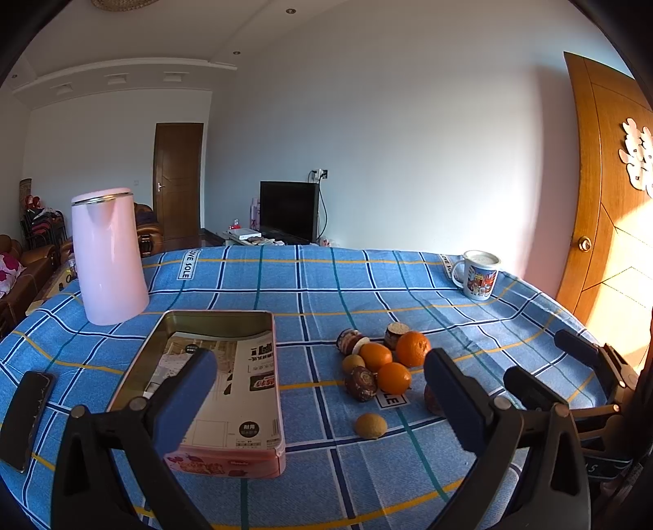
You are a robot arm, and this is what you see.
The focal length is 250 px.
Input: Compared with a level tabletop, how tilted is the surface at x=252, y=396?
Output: ~4°
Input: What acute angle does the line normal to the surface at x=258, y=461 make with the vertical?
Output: ~85°
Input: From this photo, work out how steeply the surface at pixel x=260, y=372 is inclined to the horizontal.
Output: ~9°
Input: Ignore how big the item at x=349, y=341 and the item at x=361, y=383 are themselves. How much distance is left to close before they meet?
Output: ~4.0 centimetres
